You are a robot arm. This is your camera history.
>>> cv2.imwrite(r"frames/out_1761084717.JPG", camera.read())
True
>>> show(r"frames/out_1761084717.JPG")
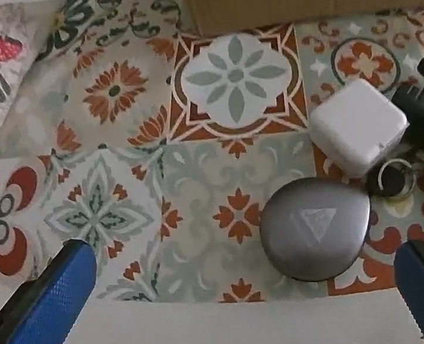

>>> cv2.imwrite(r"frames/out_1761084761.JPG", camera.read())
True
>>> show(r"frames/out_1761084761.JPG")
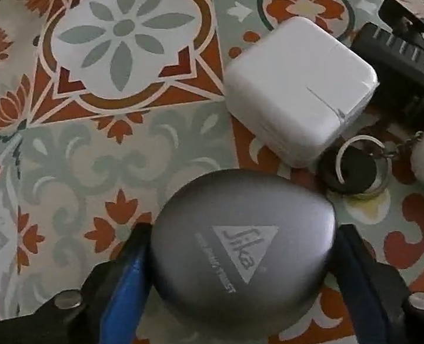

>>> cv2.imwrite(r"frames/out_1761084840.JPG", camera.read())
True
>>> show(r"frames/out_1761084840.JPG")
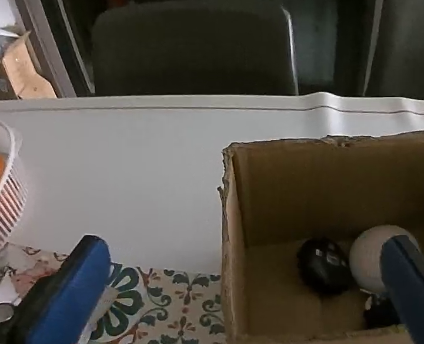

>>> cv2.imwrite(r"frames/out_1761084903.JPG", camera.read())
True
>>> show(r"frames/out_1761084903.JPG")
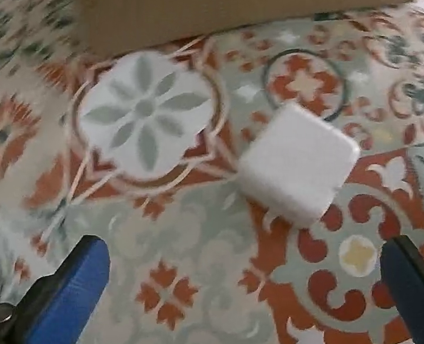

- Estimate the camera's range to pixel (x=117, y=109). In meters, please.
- Seen from the camera, pixel (x=117, y=109) lies at a depth of 0.20 m.
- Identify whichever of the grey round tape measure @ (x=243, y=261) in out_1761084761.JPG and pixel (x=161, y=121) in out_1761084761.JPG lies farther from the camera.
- Seen from the camera, of the grey round tape measure @ (x=243, y=261) in out_1761084761.JPG and pixel (x=161, y=121) in out_1761084761.JPG the further one is pixel (x=161, y=121) in out_1761084761.JPG.
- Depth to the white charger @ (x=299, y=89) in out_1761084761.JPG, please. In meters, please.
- The photo places the white charger @ (x=299, y=89) in out_1761084761.JPG at a depth of 0.12 m.
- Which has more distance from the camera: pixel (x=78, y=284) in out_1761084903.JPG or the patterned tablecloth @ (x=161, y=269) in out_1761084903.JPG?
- Of the patterned tablecloth @ (x=161, y=269) in out_1761084903.JPG and pixel (x=78, y=284) in out_1761084903.JPG, the more distant from the viewpoint is the patterned tablecloth @ (x=161, y=269) in out_1761084903.JPG.
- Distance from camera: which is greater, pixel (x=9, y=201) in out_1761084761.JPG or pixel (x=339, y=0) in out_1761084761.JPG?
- Between pixel (x=9, y=201) in out_1761084761.JPG and pixel (x=339, y=0) in out_1761084761.JPG, the greater distance from the camera belongs to pixel (x=339, y=0) in out_1761084761.JPG.
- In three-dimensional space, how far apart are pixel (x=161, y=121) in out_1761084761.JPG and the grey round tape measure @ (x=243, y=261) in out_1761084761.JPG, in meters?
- The real-world distance between pixel (x=161, y=121) in out_1761084761.JPG and the grey round tape measure @ (x=243, y=261) in out_1761084761.JPG is approximately 0.07 m.
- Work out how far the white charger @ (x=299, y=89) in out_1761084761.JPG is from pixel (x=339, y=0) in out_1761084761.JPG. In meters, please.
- The straight-line distance between the white charger @ (x=299, y=89) in out_1761084761.JPG and pixel (x=339, y=0) in out_1761084761.JPG is 0.09 m.
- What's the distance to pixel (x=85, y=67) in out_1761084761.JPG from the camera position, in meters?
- The z-distance from the camera to pixel (x=85, y=67) in out_1761084761.JPG is 0.16 m.
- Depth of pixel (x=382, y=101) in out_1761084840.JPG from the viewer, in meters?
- Along the camera's viewing axis, pixel (x=382, y=101) in out_1761084840.JPG is 0.50 m out.
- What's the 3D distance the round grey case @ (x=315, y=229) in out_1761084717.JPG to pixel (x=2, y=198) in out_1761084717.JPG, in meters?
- The Euclidean distance from the round grey case @ (x=315, y=229) in out_1761084717.JPG to pixel (x=2, y=198) in out_1761084717.JPG measures 0.23 m.
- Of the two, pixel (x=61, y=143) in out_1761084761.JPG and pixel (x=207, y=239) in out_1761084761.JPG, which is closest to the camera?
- When pixel (x=61, y=143) in out_1761084761.JPG and pixel (x=207, y=239) in out_1761084761.JPG are compared by distance to the camera, the closer is pixel (x=207, y=239) in out_1761084761.JPG.
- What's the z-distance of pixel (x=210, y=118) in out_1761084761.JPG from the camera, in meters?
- Measured from the camera, pixel (x=210, y=118) in out_1761084761.JPG is 0.15 m away.
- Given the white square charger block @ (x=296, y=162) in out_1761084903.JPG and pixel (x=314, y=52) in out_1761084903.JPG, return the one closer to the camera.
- The nearer to the camera, of the white square charger block @ (x=296, y=162) in out_1761084903.JPG and pixel (x=314, y=52) in out_1761084903.JPG, is the white square charger block @ (x=296, y=162) in out_1761084903.JPG.
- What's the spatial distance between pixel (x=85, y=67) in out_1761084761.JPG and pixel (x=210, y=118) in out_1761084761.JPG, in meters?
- Pixel (x=85, y=67) in out_1761084761.JPG and pixel (x=210, y=118) in out_1761084761.JPG sit about 0.07 m from each other.
